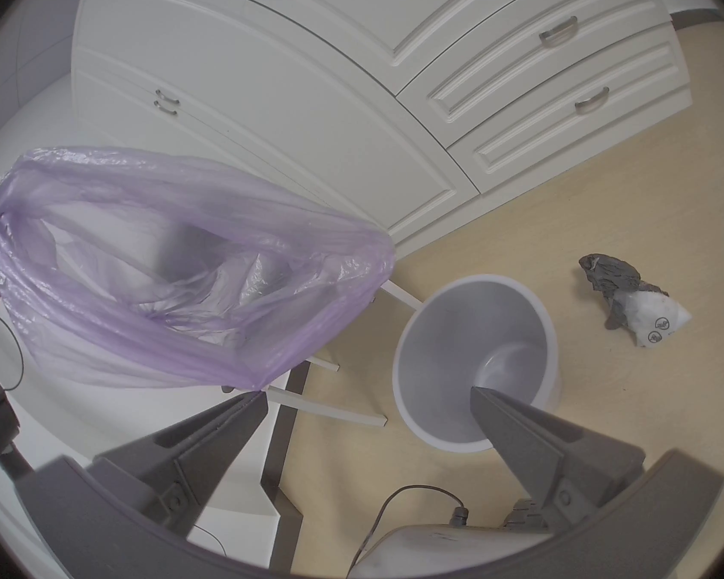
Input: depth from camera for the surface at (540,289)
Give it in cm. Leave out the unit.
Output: 40.8
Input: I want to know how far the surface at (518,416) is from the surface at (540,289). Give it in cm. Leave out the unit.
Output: 48.6
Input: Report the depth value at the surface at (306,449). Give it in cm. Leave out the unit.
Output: 79.2
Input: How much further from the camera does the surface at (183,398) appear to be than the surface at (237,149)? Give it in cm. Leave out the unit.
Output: 14.9
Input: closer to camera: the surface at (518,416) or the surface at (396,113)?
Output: surface at (518,416)
